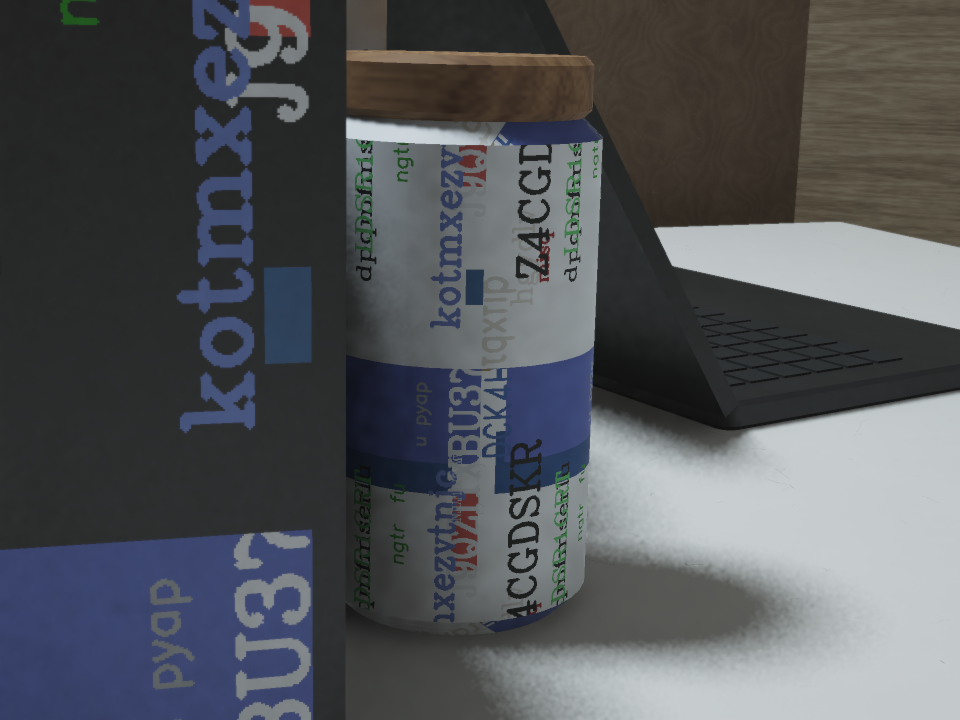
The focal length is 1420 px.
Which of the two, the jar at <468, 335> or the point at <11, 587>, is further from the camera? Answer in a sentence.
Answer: The jar at <468, 335> is the farther one.
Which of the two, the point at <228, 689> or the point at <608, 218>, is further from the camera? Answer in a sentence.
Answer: The point at <608, 218> is the farther one.
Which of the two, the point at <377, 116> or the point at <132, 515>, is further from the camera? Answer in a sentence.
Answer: The point at <377, 116> is the farther one.
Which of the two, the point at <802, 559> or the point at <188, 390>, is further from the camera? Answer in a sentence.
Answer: The point at <802, 559> is the farther one.
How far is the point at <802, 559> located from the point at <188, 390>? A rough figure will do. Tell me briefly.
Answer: ~24 centimeters
